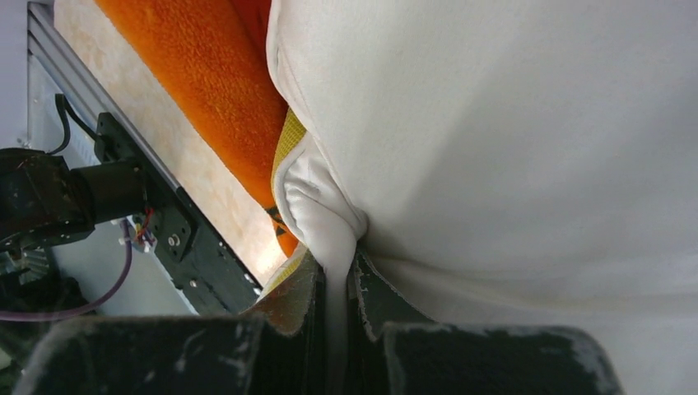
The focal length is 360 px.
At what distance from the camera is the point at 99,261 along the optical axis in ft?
1.839

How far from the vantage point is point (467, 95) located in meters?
0.135

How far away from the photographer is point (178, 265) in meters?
0.417

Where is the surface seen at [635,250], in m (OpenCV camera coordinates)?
(0.118, 0.021, 0.145)

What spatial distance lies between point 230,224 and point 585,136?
30.7 centimetres

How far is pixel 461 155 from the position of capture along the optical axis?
0.142 m

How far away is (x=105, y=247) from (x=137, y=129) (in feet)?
0.758

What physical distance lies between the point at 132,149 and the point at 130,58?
3.90 inches

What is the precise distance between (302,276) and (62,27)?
54.8 centimetres

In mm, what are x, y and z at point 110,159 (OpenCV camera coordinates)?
(-288, -49, 425)

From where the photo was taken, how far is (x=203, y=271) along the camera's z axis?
15.44 inches

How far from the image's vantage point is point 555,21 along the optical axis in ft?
0.405

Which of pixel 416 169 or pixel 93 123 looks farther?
pixel 93 123

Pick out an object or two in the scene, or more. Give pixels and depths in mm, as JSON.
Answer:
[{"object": "pillow", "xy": [509, 132], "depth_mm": 138}]

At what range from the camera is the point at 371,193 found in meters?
0.140

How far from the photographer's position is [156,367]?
0.100 ft

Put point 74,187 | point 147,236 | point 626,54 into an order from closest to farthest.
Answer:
point 626,54, point 74,187, point 147,236

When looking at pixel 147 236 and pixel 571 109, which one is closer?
pixel 571 109
